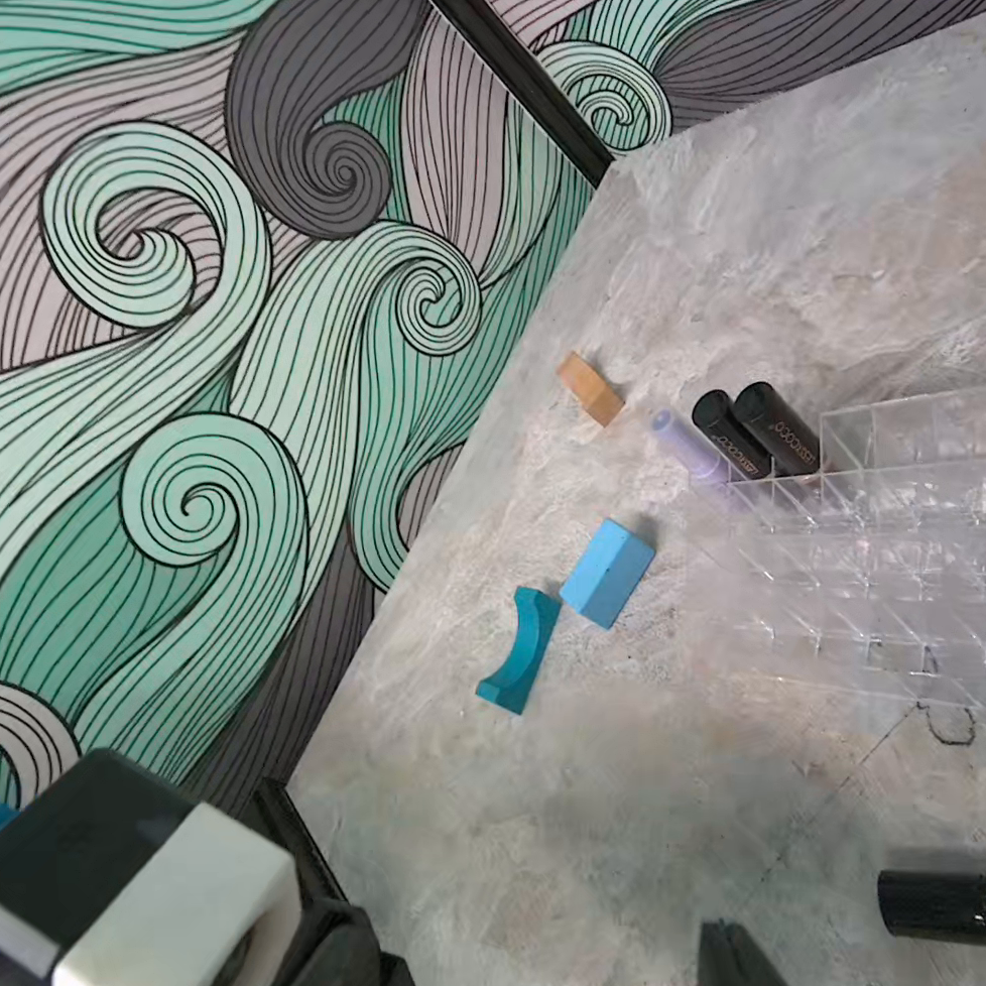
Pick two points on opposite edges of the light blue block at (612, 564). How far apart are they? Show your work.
Real size ≈ 5.3 cm
Opposite edges: (582, 614), (631, 534)
Apparent size = √((631 - 582)² + (614 - 534)²) = 94 px
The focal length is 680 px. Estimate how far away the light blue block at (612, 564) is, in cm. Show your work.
Distance = focal length · real size / apparent size = 680 · 5.3 / 94 = 38.3 cm
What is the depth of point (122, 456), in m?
0.558
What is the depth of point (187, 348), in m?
0.582
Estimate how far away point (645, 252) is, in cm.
55.1
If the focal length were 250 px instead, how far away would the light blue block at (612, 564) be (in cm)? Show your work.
Distance = focal length · real size / apparent size = 250 · 5.3 / 94 = 14.1 cm
